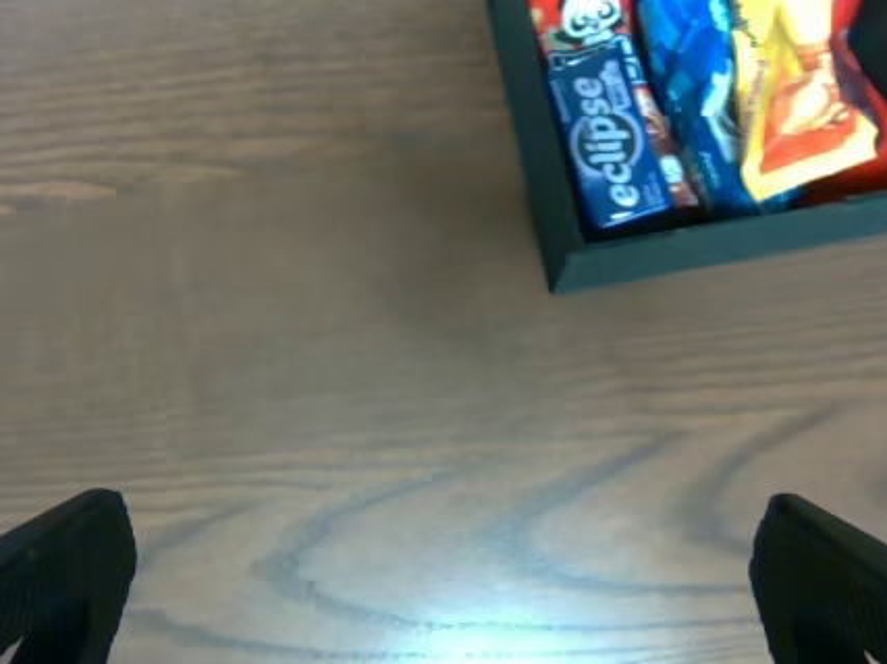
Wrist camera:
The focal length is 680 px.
Query: Estimate the sideways and vertical offset of the blue mint packet near x=684, y=9 from the gripper's line of sight.
a. 11.8 cm left / 5.2 cm down
b. 11.8 cm right / 5.2 cm up
c. 11.8 cm right / 5.2 cm down
d. 11.8 cm left / 5.2 cm up
Result: b
Query: After a 17 cm push forward along its pointing axis, is the end effector still shy of the blue mint packet near x=684, y=9?
a. No
b. Yes
Result: b
